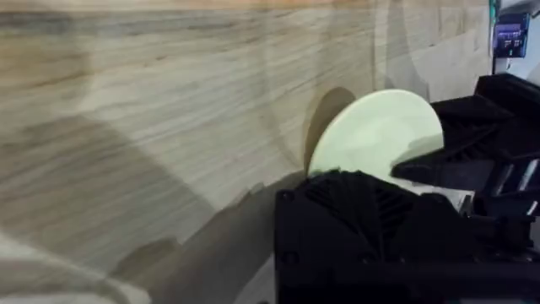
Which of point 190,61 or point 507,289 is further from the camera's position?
point 190,61

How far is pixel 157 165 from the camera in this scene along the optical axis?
11.8cm

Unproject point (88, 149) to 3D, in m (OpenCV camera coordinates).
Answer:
(-0.058, -0.002, 0.099)

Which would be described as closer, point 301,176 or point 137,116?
point 137,116

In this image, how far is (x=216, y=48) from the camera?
0.444ft

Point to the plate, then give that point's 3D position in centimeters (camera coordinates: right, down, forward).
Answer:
(371, 136), at (6.7, -1.2, 19.8)

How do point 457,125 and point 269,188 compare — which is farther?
point 457,125

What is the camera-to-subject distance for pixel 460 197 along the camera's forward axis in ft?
2.259

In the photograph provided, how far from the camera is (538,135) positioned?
20.8cm

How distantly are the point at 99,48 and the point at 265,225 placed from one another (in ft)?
0.380

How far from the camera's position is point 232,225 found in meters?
0.152

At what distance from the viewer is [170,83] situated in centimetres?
12.0

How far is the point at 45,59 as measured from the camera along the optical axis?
0.290 feet

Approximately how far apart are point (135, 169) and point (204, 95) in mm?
43

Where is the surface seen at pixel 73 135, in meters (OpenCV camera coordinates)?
(-0.060, -0.006, 0.095)

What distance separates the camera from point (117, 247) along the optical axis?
109 millimetres

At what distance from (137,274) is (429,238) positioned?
12.2 cm

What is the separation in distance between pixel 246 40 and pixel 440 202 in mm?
126
